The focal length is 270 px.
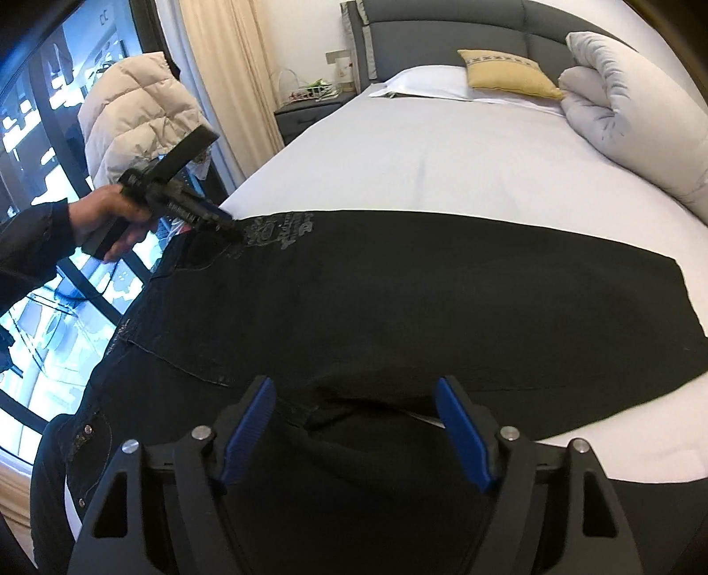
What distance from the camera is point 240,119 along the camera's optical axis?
109.8 centimetres

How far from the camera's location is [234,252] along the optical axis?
11.23 inches

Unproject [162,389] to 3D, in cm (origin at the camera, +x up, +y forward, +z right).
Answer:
(-6.9, 18.0, -16.2)

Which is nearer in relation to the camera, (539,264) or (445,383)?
(445,383)

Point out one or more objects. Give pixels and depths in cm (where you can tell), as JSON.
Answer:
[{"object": "white pillow", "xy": [424, 81], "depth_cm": 79.8}, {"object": "rolled white duvet", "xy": [628, 101]}, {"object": "beige puffer jacket", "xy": [141, 114]}, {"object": "yellow cushion", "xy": [508, 72]}, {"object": "nightstand", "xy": [305, 114], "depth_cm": 118.6}]

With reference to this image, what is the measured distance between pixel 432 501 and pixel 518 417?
0.074m

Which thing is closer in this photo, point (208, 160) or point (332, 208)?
point (332, 208)

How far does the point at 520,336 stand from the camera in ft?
0.553

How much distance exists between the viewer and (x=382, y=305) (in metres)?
0.209

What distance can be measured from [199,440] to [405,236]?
24.2 cm

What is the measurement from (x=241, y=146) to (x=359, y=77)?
74.9 centimetres

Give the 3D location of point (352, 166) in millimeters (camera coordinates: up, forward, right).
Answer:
(240, 420, -3)

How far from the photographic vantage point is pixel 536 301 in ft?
0.607

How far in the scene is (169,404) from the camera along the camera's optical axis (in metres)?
0.171

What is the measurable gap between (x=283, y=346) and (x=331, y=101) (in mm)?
1424

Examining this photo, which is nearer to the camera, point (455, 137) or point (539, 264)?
point (539, 264)

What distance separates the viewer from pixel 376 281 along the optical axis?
0.227m

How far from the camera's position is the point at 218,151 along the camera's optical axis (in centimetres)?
114.0
